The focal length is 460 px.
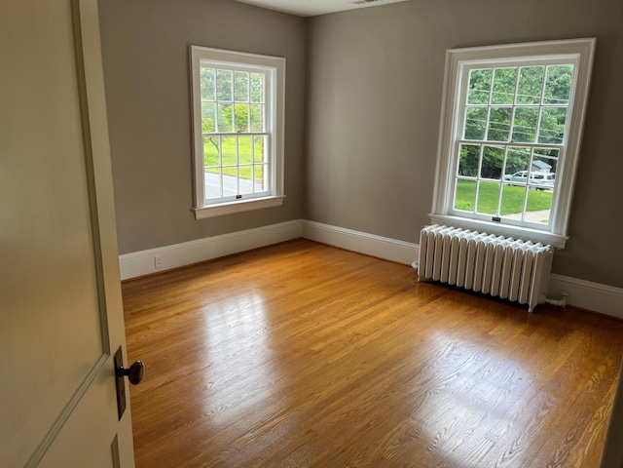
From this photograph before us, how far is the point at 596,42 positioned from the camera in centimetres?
353

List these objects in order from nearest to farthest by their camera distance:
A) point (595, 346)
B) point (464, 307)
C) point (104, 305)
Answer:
point (104, 305)
point (595, 346)
point (464, 307)

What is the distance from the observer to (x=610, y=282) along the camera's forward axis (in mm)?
3793

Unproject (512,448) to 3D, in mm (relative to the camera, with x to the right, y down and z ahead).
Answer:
(985, 1052, 2260)

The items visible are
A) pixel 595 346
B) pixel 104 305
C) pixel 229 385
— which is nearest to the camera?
pixel 104 305

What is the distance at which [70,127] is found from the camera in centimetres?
77

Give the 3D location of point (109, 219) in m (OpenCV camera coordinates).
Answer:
(-0.43, -0.03, 0.97)

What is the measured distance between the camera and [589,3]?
3.55m

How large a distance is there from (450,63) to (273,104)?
6.52ft

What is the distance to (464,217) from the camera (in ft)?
14.9

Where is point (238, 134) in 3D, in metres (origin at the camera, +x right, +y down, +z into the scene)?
(-0.80, -1.09, 5.04)

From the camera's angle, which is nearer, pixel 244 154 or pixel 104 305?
pixel 104 305

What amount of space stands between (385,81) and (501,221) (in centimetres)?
186

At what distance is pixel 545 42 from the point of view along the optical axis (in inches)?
148

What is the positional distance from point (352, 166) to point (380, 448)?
3.58 metres

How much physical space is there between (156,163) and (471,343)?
3.18 m

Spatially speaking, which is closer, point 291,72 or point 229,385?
point 229,385

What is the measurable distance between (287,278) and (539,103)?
9.02 ft

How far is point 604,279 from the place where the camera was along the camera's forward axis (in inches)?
150

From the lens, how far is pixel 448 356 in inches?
124

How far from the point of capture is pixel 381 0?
14.8ft

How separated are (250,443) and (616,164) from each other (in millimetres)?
3380

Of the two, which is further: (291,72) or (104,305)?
(291,72)
